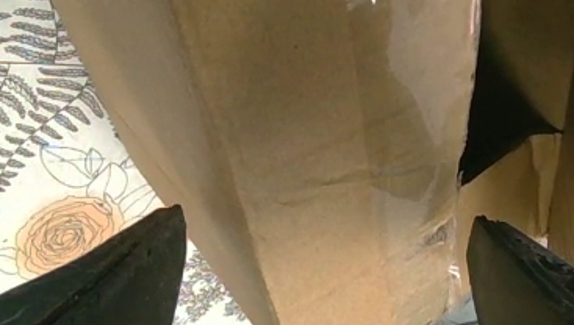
Distance to pixel <455, 152> exceeds distance to pixel <313, 142> by how much? Measure in cm.
Answer: 2.5cm
Can you estimate how far pixel <545, 67> is from pixel <75, 13>? Measure in cm.
Answer: 12.0cm
Assess if pixel <332, 155> is at a larger distance from the camera than pixel <75, 13>.
Answer: No
